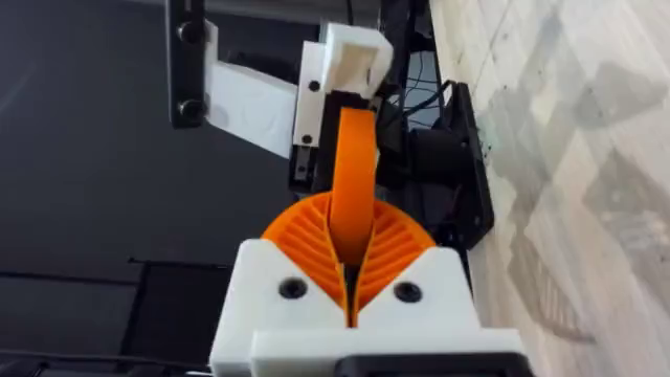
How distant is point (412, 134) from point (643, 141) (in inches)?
9.01

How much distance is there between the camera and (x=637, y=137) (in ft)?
0.701

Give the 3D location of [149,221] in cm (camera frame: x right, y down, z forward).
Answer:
(-108.8, 22.1, 218.6)

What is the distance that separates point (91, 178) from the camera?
90.12 inches

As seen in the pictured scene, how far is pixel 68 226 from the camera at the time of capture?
2.139 meters

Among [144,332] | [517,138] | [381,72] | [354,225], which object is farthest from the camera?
[144,332]

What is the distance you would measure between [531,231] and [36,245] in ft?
8.358

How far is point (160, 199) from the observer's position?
7.407ft

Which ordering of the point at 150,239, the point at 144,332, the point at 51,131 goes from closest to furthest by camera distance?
the point at 144,332, the point at 150,239, the point at 51,131

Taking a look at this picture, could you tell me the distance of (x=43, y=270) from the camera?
2013 millimetres

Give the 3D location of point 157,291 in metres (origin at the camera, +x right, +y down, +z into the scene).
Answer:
(-0.832, 0.499, 1.750)

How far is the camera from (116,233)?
7.019ft

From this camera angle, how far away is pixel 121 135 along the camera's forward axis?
2.443m

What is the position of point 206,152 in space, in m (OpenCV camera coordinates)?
(-0.847, -0.194, 2.443)

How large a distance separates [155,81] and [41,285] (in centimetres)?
145.0

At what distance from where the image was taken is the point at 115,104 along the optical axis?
2.552 metres

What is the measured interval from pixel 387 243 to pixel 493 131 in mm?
294

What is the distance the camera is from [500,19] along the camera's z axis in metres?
0.391

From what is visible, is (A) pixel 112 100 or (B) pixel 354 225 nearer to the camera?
(B) pixel 354 225

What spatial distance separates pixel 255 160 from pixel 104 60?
4.536ft

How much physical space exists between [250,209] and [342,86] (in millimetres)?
2108

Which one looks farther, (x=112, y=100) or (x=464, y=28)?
(x=112, y=100)

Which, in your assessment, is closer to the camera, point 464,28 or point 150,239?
point 464,28
